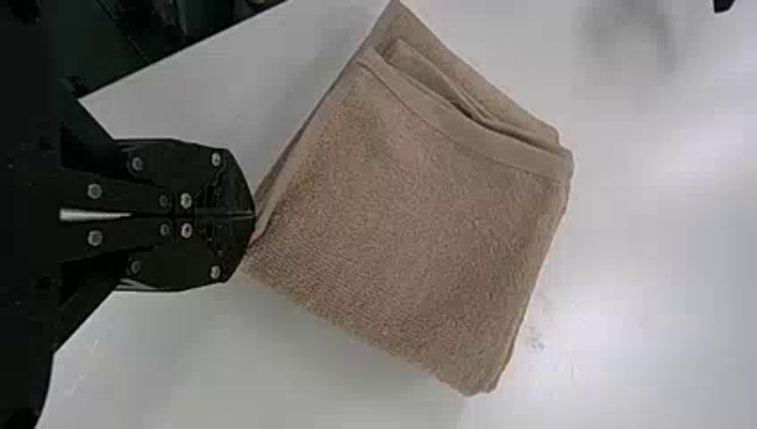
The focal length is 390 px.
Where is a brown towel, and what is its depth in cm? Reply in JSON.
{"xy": [413, 190], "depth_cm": 27.3}
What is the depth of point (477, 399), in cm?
26.0
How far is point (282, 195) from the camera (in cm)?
23.3
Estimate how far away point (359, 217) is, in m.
0.254
